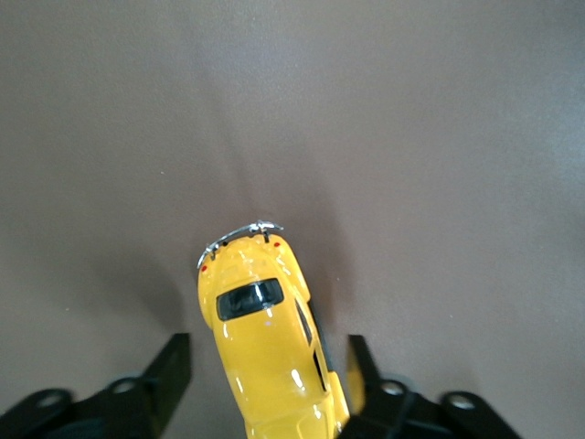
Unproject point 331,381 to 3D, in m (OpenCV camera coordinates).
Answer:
(0.017, 0.075, 0.164)

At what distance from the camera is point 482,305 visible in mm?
179

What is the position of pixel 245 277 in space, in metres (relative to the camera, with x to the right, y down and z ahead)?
(-0.020, 0.023, 0.141)

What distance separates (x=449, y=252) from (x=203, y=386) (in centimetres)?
13.7

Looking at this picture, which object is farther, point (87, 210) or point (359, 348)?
point (87, 210)

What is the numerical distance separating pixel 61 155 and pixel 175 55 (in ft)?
0.219

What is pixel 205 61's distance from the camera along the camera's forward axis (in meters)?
0.155

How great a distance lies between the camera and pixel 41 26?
5.85 inches

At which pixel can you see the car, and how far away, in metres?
(261, 321), 0.136 metres

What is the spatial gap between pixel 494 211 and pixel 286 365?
0.406ft

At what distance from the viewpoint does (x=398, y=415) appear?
97mm

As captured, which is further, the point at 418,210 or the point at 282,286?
the point at 418,210

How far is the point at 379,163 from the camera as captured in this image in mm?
166

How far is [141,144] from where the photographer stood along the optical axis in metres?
0.157

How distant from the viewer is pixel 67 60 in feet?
0.495

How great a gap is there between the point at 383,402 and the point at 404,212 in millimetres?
92

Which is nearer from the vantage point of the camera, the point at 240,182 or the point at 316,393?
the point at 316,393

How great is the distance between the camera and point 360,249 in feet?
0.558
